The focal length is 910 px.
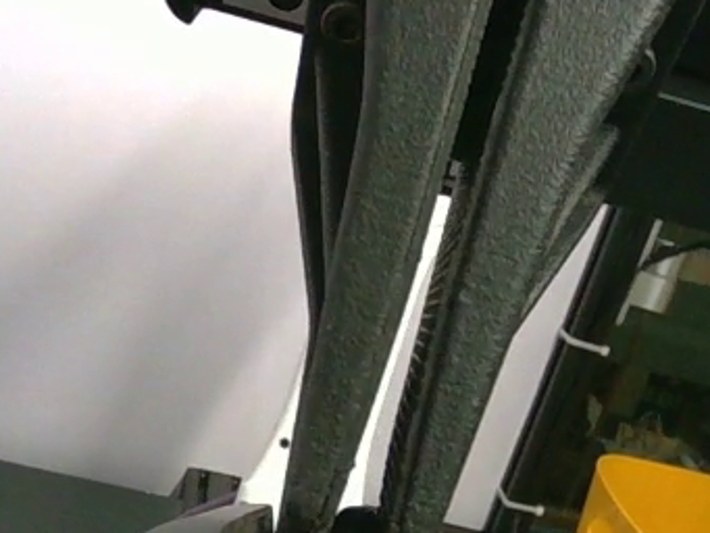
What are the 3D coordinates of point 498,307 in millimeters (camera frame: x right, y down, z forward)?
(13, 4, 81)

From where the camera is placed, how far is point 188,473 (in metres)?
0.767

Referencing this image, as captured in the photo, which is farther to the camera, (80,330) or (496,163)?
(80,330)

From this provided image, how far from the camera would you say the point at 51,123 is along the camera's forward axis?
67.9cm

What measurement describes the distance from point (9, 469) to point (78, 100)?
0.965ft

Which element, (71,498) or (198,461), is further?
(198,461)

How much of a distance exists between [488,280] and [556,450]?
0.757 m

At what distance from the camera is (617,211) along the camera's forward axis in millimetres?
745

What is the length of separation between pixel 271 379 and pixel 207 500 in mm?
117

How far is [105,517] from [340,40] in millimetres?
639

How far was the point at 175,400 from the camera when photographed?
749 millimetres

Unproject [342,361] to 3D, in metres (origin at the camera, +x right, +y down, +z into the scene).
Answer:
(-0.001, 0.009, 0.086)

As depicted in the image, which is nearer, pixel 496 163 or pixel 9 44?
pixel 496 163

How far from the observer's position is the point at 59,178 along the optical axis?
0.690 metres

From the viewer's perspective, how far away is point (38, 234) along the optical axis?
69.9 centimetres

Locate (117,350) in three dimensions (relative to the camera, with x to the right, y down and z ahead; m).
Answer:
(-0.194, 0.069, 0.729)

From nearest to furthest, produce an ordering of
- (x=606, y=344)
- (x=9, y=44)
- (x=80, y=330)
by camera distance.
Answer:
(x=9, y=44) < (x=80, y=330) < (x=606, y=344)

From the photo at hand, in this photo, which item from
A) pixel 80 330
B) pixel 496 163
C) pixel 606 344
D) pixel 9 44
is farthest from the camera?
pixel 606 344

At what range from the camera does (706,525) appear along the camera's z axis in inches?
31.75

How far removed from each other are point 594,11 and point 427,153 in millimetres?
18

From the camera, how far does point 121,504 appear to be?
0.705 metres

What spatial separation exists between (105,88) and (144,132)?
0.139 feet

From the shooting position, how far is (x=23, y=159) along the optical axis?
68.4cm
